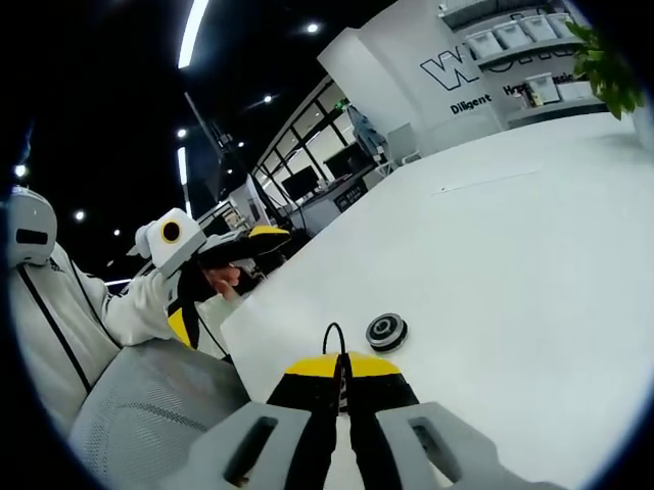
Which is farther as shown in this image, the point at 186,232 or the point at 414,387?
the point at 186,232

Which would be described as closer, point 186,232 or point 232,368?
point 186,232

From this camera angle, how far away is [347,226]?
67.5 cm

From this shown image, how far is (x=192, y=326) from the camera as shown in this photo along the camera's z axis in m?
0.155

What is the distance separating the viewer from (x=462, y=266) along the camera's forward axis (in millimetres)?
236

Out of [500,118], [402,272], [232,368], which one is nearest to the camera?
[402,272]

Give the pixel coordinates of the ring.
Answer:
(334, 337)

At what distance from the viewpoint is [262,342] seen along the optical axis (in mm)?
355

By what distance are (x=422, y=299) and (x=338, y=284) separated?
181 millimetres

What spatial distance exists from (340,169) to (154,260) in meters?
3.595

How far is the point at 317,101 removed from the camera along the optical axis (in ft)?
10.622

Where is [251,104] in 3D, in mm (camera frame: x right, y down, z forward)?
(-1463, -2466, 2819)

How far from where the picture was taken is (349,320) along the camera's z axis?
0.283 metres

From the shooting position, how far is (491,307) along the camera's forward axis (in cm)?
16.4

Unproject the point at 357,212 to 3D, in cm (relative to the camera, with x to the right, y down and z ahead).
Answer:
(6.6, -13.4, 75.7)

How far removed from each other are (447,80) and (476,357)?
269.5 centimetres

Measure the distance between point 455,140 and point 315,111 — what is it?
3.363 metres

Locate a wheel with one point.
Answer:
(387,331)

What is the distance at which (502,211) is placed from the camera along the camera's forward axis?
0.266 metres
